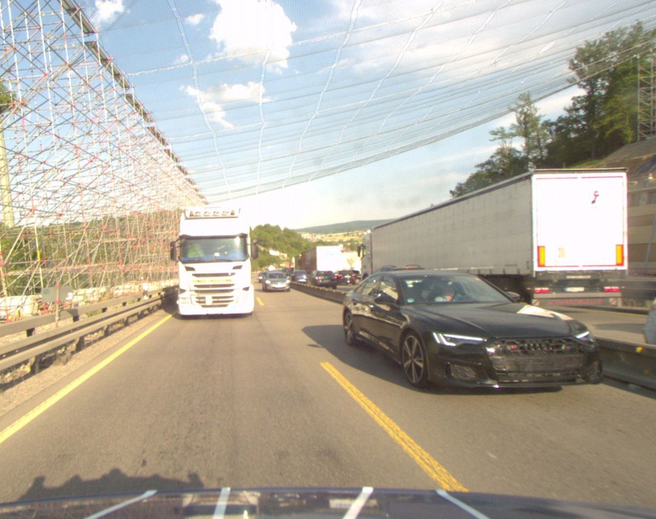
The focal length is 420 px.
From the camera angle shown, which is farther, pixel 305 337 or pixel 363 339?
pixel 305 337

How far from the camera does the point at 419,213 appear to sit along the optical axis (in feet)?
67.7

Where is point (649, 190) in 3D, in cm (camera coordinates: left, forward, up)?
(-4093, 6857, 887)

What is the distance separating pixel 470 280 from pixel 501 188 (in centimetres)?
355

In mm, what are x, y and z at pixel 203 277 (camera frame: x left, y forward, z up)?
(3912, 12544, -545)

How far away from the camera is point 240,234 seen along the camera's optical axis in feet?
46.0

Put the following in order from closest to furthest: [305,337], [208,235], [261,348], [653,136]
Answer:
[261,348], [305,337], [208,235], [653,136]

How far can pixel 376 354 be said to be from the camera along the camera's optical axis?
22.2 feet

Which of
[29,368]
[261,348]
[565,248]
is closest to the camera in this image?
[29,368]

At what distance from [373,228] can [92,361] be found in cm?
2068

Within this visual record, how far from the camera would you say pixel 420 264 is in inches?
803

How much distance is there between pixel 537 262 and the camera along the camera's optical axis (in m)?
13.3

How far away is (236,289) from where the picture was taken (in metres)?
13.8

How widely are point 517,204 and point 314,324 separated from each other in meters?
6.90

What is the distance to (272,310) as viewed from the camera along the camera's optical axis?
55.2 ft

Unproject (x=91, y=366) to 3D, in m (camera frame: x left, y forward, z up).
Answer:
(4.33, 6.86, -1.96)

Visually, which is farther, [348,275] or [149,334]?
[348,275]

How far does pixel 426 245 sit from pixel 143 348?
46.4ft

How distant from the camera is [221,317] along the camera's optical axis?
47.5 feet

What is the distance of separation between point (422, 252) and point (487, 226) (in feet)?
15.8

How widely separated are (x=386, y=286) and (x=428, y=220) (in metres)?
12.3

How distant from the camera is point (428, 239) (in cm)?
1957

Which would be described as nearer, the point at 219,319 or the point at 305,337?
the point at 305,337
